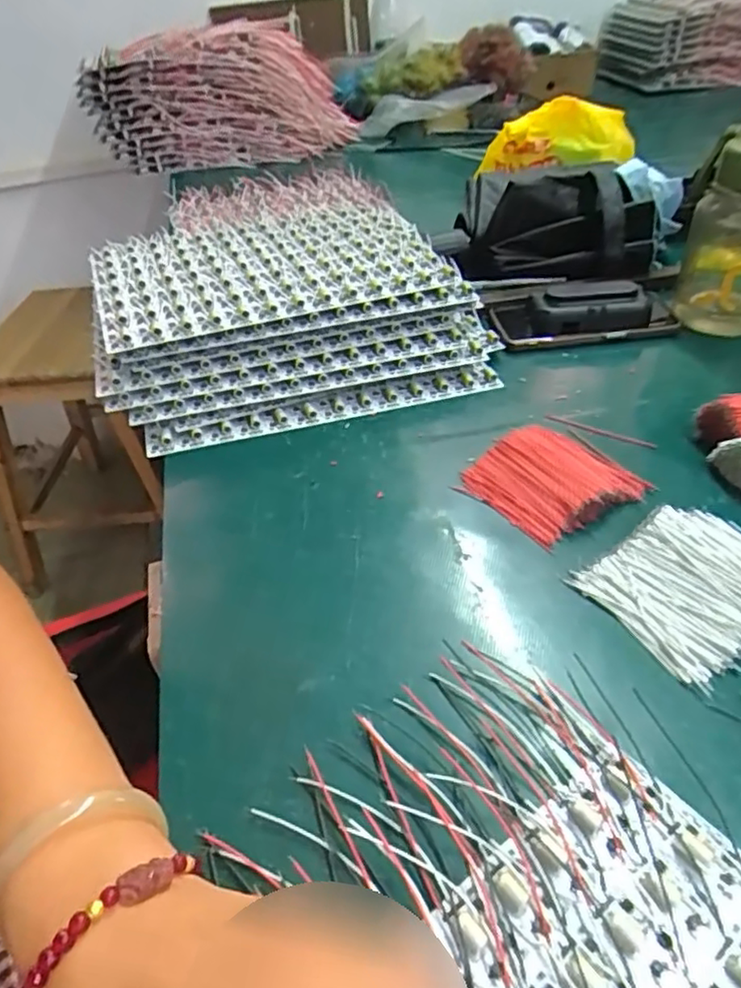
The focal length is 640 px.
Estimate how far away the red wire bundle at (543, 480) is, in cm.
43.4
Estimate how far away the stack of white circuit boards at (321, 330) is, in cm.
59.6
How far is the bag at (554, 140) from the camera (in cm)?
83.3
